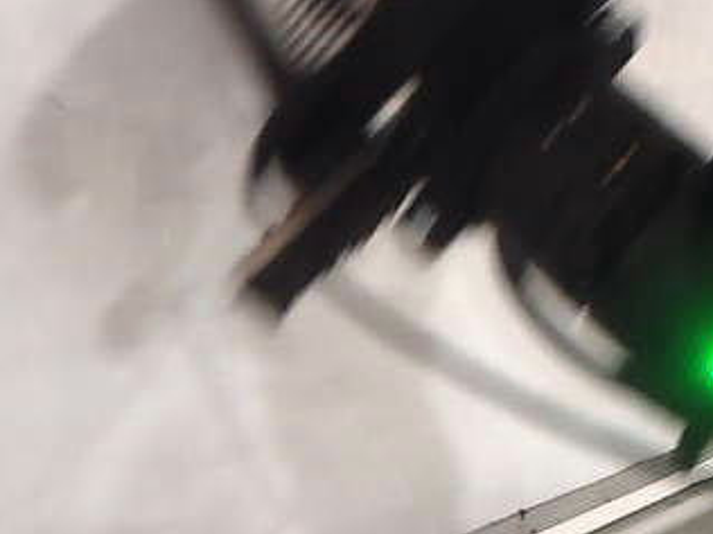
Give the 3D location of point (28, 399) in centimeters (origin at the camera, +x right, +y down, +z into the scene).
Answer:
(-10.8, 4.5, 36.1)

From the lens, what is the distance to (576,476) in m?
0.55

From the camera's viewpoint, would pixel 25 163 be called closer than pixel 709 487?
Yes

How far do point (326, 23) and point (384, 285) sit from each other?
217mm

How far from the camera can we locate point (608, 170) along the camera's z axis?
0.812 feet

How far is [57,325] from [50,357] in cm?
1.1

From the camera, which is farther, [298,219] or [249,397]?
[249,397]

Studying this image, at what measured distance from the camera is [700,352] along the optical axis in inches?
9.54

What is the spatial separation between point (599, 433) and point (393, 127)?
328 millimetres

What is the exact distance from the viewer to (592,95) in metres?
0.25

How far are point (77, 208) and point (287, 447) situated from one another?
0.14 meters

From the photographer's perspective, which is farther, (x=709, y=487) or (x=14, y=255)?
(x=709, y=487)

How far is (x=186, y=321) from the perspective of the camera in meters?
0.38

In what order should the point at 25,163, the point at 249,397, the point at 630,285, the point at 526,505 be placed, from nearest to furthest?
the point at 630,285 → the point at 25,163 → the point at 249,397 → the point at 526,505

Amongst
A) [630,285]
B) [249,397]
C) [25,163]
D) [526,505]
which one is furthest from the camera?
[526,505]

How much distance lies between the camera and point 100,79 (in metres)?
0.34

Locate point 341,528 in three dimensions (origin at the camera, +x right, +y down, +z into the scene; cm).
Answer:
(-0.7, 11.8, 46.2)

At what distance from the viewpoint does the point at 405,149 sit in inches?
10.66

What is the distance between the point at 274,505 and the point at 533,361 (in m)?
0.14

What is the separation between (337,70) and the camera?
0.24 m

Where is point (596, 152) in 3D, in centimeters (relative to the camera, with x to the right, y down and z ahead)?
(5.9, -2.9, 24.9)

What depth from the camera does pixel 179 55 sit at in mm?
347

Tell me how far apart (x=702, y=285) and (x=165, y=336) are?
8.20 inches
